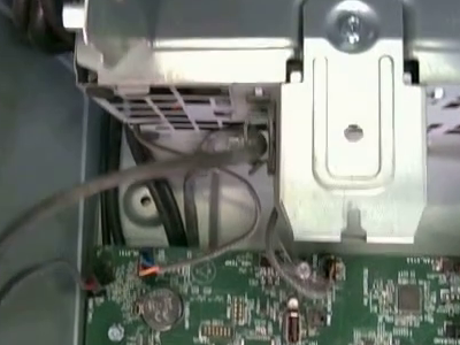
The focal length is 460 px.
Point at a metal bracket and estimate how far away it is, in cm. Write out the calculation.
Location: (351, 121)
Edge pixels: (280, 114), (423, 114)
Apparent size = 423 - 280 = 143 px
Real size ~ 4.7 cm
Depth = focal length * real size / apparent size = 460 * 4.7 / 143 = 15.1 cm
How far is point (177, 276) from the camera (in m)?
0.232
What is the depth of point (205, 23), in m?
0.157
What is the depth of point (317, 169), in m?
0.149
